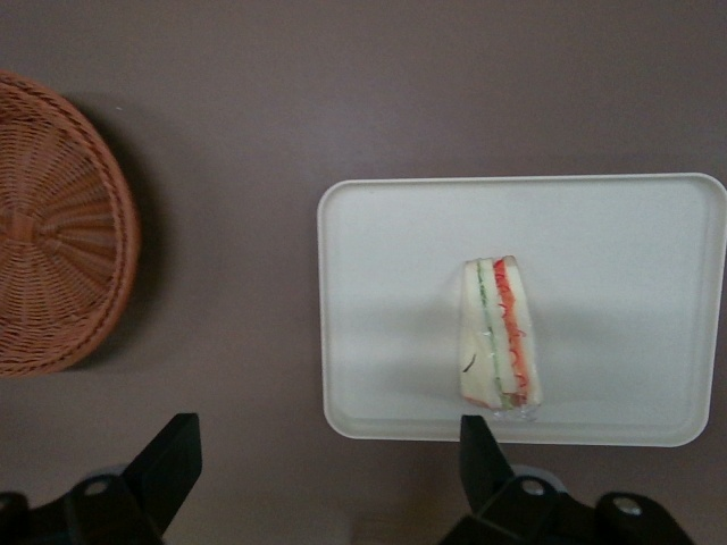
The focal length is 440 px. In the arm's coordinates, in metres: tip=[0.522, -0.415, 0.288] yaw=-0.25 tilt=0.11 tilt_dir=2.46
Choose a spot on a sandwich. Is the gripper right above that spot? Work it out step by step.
Sandwich: pixel (500, 335)
Where the gripper would land: (382, 296)
Gap right in the picture ≈ 0.113 m
Gap up in the picture ≈ -0.035 m
Picture right, in the arm's axes = (cos(yaw), sin(yaw)) = (cos(-0.25), sin(-0.25)) = (0.969, -0.247)
Picture up, in the arm's axes = (-sin(yaw), cos(yaw)) = (0.247, 0.969)
Move = gap right × picture right + gap up × picture up = 0.113 × (0.969, -0.247) + (-0.035) × (0.247, 0.969) = (0.101, -0.062) m
Goal = tip + move = (0.522, -0.415) + (0.101, -0.062) = (0.623, -0.477) m
Distance to move = √(0.101² + (-0.062)²) = 0.119 m
Lined up (within 0.02 m)? 0.119 ≥ 0.02, so no
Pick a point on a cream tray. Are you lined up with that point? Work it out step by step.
Cream tray: pixel (386, 284)
Where the gripper would land: (382, 296)
Gap right in the picture ≈ 0.005 m
Gap up in the picture ≈ 0.013 m
Picture right, in the arm's axes = (cos(yaw), sin(yaw)) = (cos(-0.25), sin(-0.25)) = (0.969, -0.247)
Picture up, in the arm's axes = (-sin(yaw), cos(yaw)) = (0.247, 0.969)
Move = gap right × picture right + gap up × picture up = 0.005 × (0.969, -0.247) + 0.013 × (0.247, 0.969) = (0.008, 0.011) m
Goal = tip + move = (0.522, -0.415) + (0.008, 0.011) = (0.530, -0.404) m
Distance to move = √(0.008² + 0.011²) = 0.014 m
Lined up (within 0.02 m)? 0.014 < 0.02, so yes
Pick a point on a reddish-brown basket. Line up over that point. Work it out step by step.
Reddish-brown basket: pixel (57, 273)
Where the gripper would land: (382, 296)
Gap right in the picture ≈ -0.343 m
Gap up in the picture ≈ 0.027 m
Picture right, in the arm's axes = (cos(yaw), sin(yaw)) = (cos(-0.25), sin(-0.25)) = (0.969, -0.247)
Picture up, in the arm's axes = (-sin(yaw), cos(yaw)) = (0.247, 0.969)
Move = gap right × picture right + gap up × picture up = -0.343 × (0.969, -0.247) + 0.027 × (0.247, 0.969) = (-0.326, 0.111) m
Goal = tip + move = (0.522, -0.415) + (-0.326, 0.111) = (0.196, -0.304) m
Distance to move = √((-0.326)² + 0.111²) = 0.344 m
Lined up before moving (within 0.02 m)? 0.344 ≥ 0.02, so no
